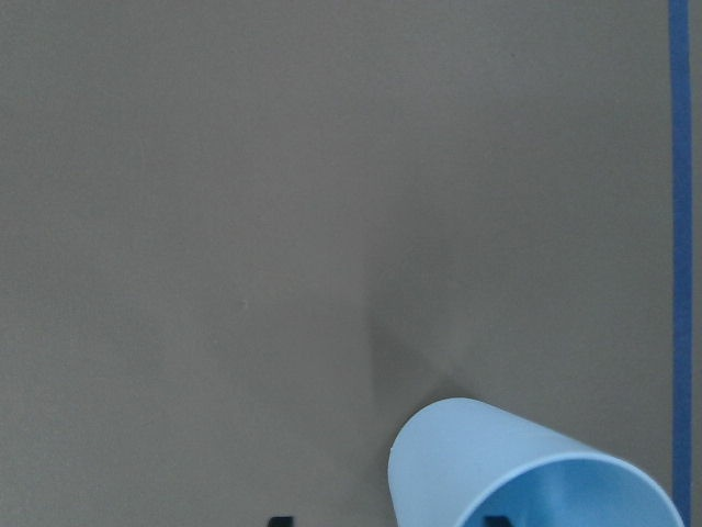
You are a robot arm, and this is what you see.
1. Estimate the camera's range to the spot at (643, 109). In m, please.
0.224 meters
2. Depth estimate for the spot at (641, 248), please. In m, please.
0.229 meters
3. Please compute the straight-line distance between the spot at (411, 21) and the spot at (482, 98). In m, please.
0.042 meters
